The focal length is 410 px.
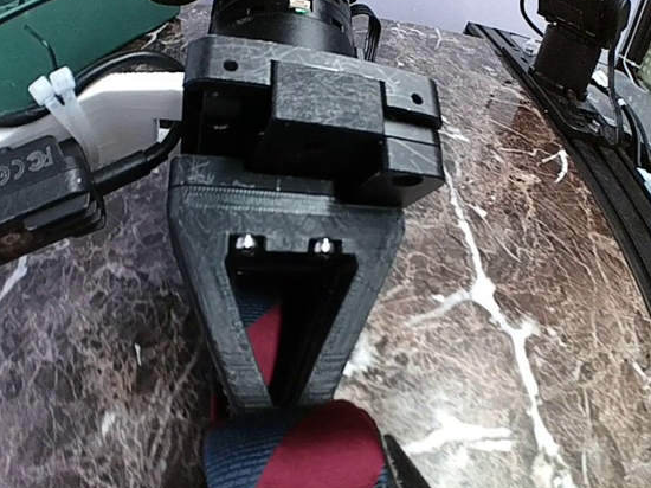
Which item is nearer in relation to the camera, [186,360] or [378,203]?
[378,203]

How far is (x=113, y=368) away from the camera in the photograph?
0.13 metres

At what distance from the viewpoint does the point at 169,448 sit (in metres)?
0.12

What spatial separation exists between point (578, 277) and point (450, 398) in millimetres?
110

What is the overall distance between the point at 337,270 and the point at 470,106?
0.837ft

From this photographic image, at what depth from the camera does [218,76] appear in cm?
7.8

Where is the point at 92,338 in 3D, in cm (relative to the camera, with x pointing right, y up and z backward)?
(-9.1, -3.7, -13.8)

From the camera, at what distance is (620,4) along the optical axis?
0.805 feet

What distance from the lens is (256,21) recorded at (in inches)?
4.47

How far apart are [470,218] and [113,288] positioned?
18.0 centimetres

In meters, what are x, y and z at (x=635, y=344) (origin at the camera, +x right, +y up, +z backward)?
(0.161, -0.051, -0.164)

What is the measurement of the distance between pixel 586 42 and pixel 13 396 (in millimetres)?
476

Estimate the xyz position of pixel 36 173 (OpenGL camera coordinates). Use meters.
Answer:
(-0.077, 0.019, -0.088)

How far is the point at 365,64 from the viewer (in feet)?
0.30

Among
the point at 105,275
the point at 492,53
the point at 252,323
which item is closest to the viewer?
the point at 252,323

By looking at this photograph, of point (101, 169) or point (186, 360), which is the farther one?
point (186, 360)

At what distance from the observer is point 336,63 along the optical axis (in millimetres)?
88

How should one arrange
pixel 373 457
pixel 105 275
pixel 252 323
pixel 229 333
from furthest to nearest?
pixel 105 275 > pixel 252 323 > pixel 229 333 > pixel 373 457

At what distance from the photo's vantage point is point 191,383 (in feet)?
0.44

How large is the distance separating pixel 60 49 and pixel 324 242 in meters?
0.30

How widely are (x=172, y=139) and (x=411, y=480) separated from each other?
114mm

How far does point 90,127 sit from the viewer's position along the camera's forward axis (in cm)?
10.1

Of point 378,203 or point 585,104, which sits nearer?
point 378,203
